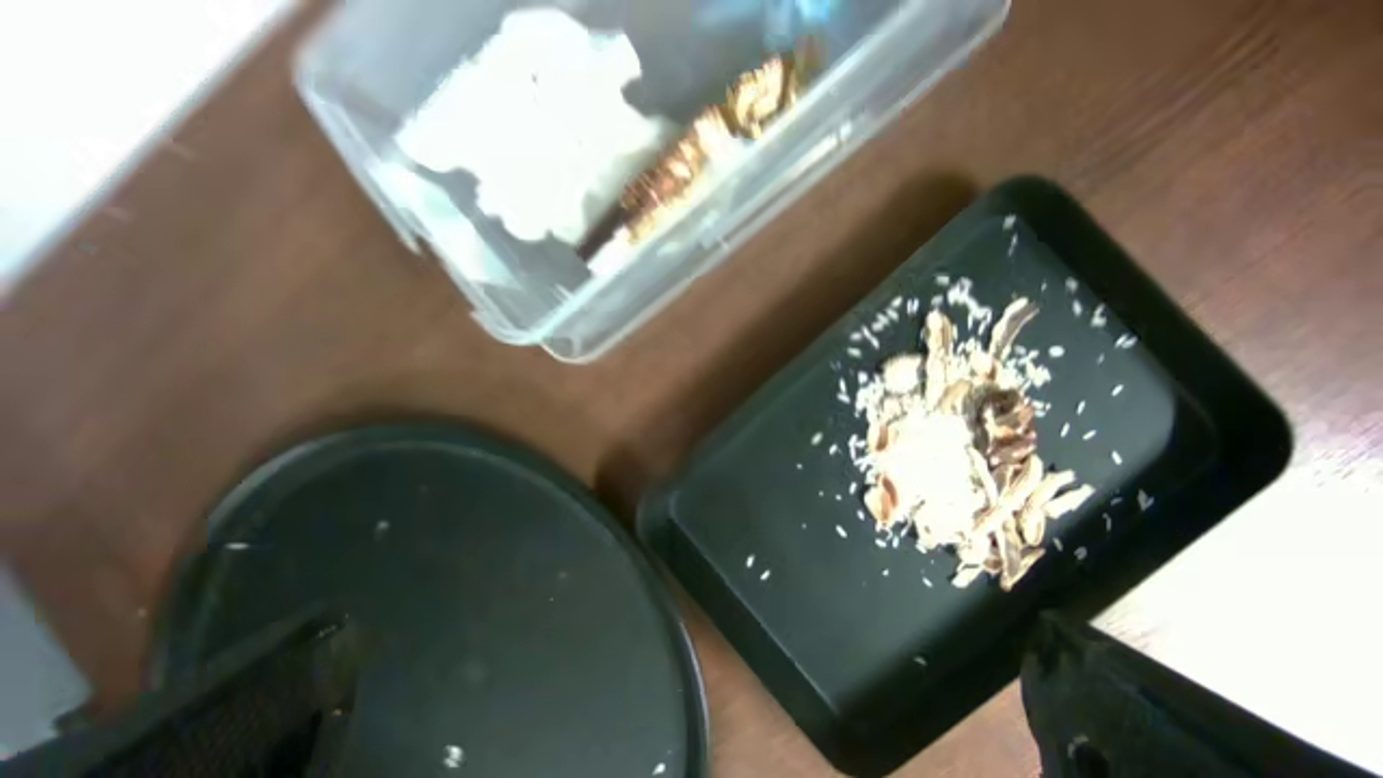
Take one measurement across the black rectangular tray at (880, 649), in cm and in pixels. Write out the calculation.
Real size ≈ 27.4 cm
Edge pixels: (745, 657), (1171, 301)
Size in pixels = √((1171 − 745)² + (657 − 301)²) = 555 px
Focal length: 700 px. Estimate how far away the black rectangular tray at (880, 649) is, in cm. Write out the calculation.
Distance = focal length × real size / size in pixels = 700 × 27.4 / 555 = 34.6 cm
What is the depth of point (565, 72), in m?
0.38
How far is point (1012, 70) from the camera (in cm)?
37.6
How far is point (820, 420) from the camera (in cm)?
38.8
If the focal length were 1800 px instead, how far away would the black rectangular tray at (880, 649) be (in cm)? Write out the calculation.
Distance = focal length × real size / size in pixels = 1800 × 27.4 / 555 = 88.9 cm
